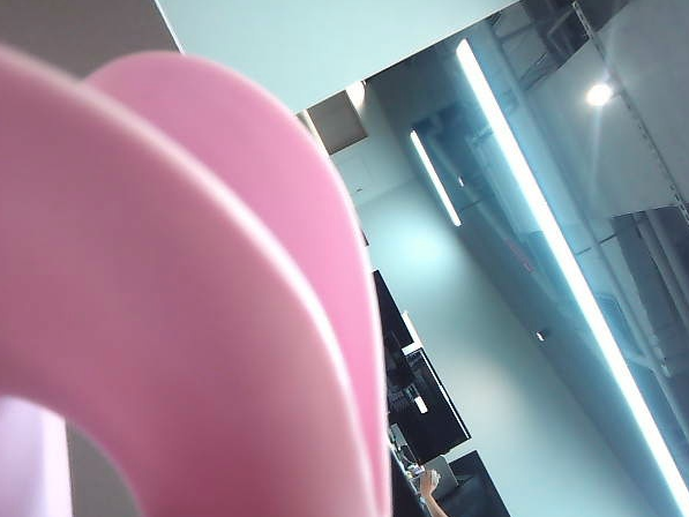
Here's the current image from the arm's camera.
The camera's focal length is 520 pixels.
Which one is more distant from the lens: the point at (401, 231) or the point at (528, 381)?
the point at (401, 231)

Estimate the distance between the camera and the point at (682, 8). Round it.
It's about 2.2 m away.

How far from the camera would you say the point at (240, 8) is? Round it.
Estimated at 1.9 m.

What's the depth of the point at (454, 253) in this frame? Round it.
Roughly 5.3 m from the viewpoint.

